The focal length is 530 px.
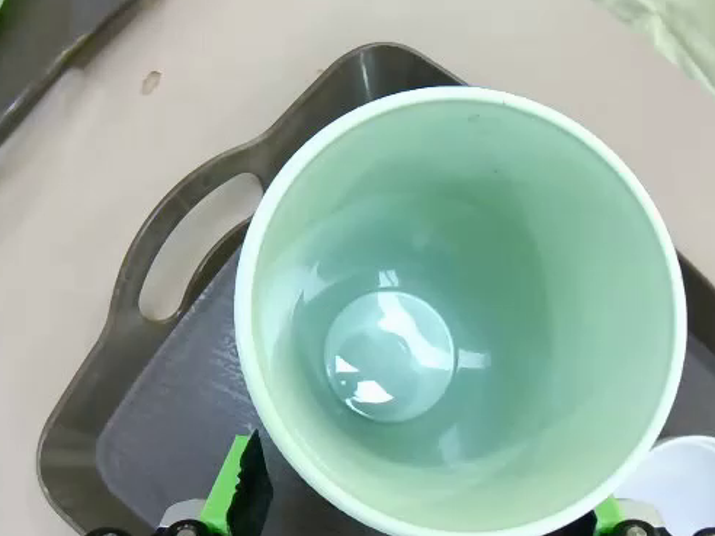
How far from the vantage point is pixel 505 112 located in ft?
0.343

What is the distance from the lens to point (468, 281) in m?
0.182

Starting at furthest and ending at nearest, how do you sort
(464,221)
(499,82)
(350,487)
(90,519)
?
(499,82) > (90,519) > (464,221) > (350,487)

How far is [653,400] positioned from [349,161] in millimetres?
80

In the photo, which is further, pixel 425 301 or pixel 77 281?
pixel 77 281

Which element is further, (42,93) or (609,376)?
(42,93)

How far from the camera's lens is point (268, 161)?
0.829ft

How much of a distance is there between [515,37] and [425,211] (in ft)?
0.676

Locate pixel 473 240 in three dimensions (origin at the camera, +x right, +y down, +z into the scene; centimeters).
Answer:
(3.6, -0.9, 16.2)

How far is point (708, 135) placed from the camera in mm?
294

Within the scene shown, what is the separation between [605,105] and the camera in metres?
0.292

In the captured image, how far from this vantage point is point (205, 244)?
261 millimetres

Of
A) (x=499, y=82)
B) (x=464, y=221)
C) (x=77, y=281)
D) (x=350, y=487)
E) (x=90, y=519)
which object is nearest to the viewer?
(x=350, y=487)

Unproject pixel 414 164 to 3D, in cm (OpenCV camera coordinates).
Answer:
(1.4, -2.5, 12.7)

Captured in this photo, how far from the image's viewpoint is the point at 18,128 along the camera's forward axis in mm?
270

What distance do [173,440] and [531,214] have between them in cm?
19.4

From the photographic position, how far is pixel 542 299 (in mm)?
147

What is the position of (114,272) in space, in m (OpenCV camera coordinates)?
(-0.126, 0.001, 0.256)

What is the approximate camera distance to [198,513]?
10.4 cm

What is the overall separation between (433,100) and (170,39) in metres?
0.248

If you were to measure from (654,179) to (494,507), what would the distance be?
258 mm

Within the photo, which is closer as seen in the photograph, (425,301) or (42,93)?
(425,301)

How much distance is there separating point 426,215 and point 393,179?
29 millimetres
